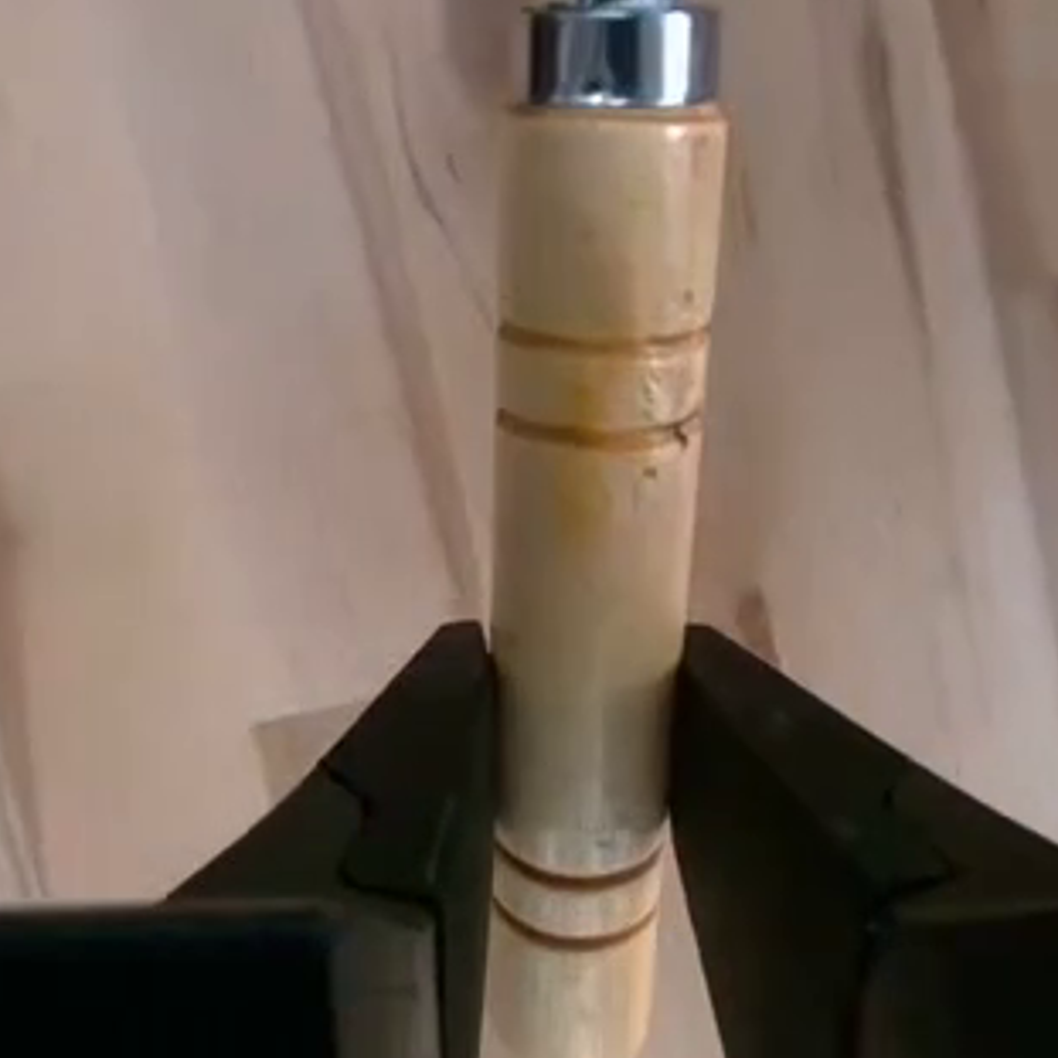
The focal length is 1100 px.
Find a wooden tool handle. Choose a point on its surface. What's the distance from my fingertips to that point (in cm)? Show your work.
Where the fingertips would meet: pixel (591, 667), depth: about 10.9 cm
Wooden tool handle: pixel (614, 175), depth: about 7.9 cm
Ahead = object depth - fingertip depth = 7.9 - 10.9 = -3.0 cm
Right of the fingertips: about -0.1 cm
Down from the fingertips: about -4.0 cm
Straight-line distance = sqrt(ahead^2 + right^2 + down^2) = sqrt((-3.0)^2 + (-0.1)^2 + (-4.0)^2) = 5.0 cm
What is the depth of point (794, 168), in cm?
17.1
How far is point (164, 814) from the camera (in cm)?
18.4
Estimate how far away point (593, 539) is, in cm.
8.6
